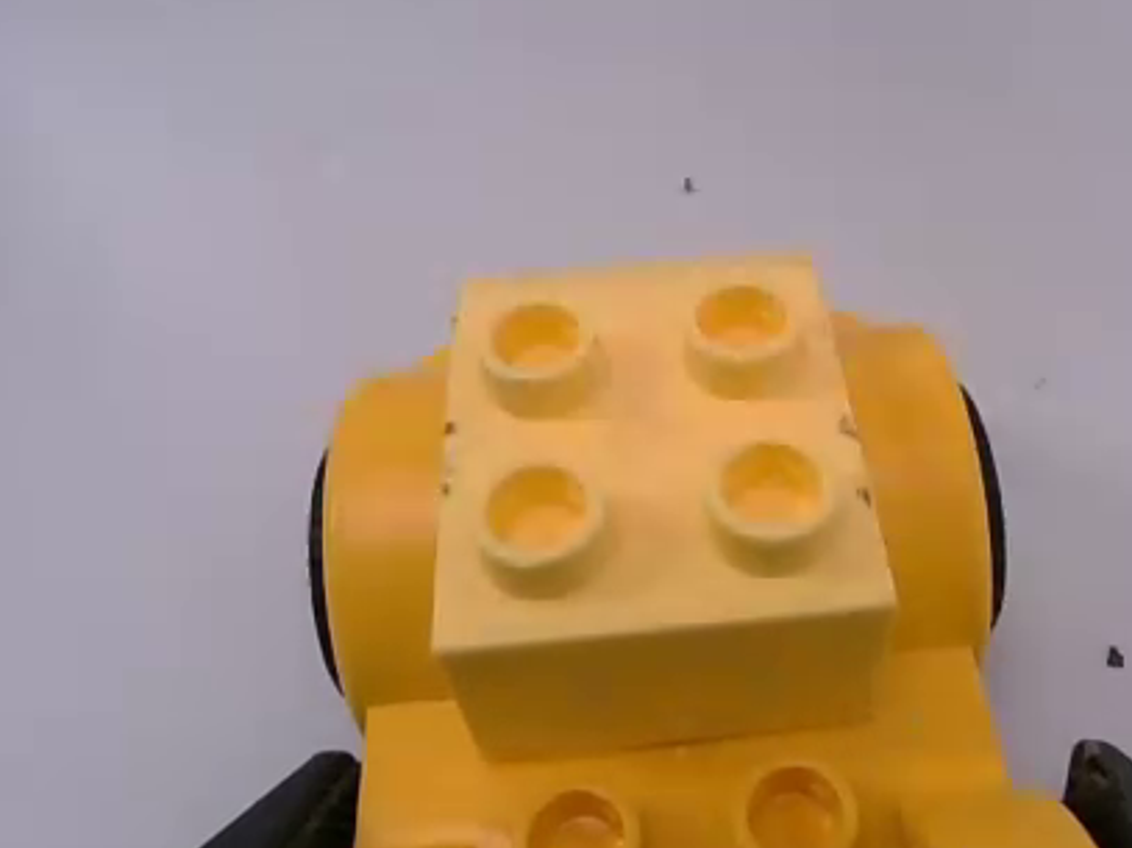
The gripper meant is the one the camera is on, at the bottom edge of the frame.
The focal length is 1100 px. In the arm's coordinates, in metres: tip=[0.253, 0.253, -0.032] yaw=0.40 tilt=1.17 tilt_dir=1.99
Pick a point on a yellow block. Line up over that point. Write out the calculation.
Yellow block: pixel (660, 554)
Where the gripper would land: (712, 813)
Offset right in the picture: about -0.003 m
Offset up in the picture: about 0.007 m
Picture right, in the arm's axes = (cos(yaw), sin(yaw)) = (cos(0.40), sin(0.40)) = (0.921, 0.389)
Picture up, in the arm's axes = (-sin(yaw), cos(yaw)) = (-0.389, 0.921)
Move = offset right * picture right + offset up * picture up = -0.003 * (0.921, 0.389) + 0.007 * (-0.389, 0.921) = (-0.005, 0.005) m
New position = tip + move = (0.253, 0.253) + (-0.005, 0.005) = (0.248, 0.258) m
Distance to move = sqrt((-0.005)^2 + 0.005^2) = 0.007 m
Lined up already (within 0.02 m)? 0.007 < 0.02, so yes
